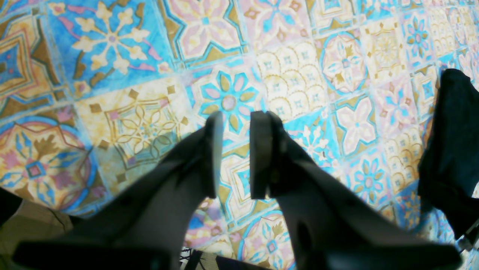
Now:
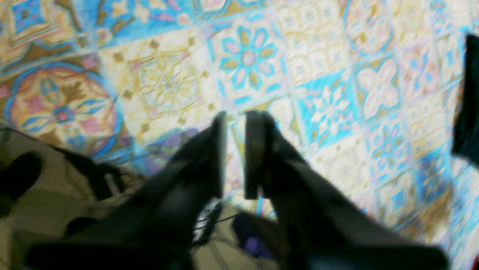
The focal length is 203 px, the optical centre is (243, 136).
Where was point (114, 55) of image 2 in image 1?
[91, 106]
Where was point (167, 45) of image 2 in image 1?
[146, 94]
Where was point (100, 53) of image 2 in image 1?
[76, 105]
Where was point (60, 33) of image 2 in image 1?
[35, 87]
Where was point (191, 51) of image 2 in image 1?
[170, 98]
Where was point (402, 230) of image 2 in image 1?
hidden
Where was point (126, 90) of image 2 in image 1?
[102, 141]
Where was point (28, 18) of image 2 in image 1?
[4, 72]
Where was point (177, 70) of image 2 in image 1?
[156, 118]
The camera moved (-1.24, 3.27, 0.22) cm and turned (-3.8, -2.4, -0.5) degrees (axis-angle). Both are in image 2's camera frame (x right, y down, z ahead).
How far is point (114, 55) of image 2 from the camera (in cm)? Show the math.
Match in image 1: (91, 106)
Lens distortion: small
Corrected for the turn = (91, 106) rotated by (3.8, 2.4, 0.5) degrees = (102, 92)
Shift in y = 92 - 55 = 37 px
Pixels from centre = 92 - 136 = -44 px
Depth = (focal length × move down - pixels from centre × move ahead) / shift = (203 × 3.27 - (-44) × 0.22) / 37 = (663.81 - (-9.68)) / 37 = 673.49 / 37 = 18.2 cm
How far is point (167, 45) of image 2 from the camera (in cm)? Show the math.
Match in image 1: (146, 94)
Lens distortion: small
Corrected for the turn = (146, 94) rotated by (3.8, 2.4, 0.5) degrees = (155, 80)
Shift in y = 80 - 45 = 35 px
Pixels from centre = 80 - 136 = -56 px
Depth = (focal length × move down - pixels from centre × move ahead) / shift = (203 × 3.27 - (-56) × 0.22) / 35 = (663.81 - (-12.32)) / 35 = 676.13 / 35 = 19.3 cm
